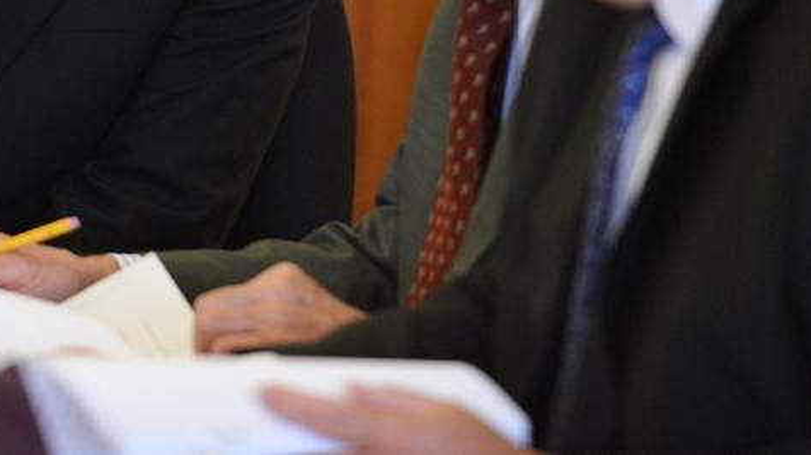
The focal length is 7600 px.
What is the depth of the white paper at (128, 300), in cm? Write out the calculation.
Edges: (125, 259), (192, 355)
Physical span ≈ 6.7 cm
Span in pixels = √((192 − 125)² + (355 − 259)²) = 117 px
Depth = focal length × physical span ÷ span in pixels = 7600 × 6.7 ÷ 117 = 435.2 cm
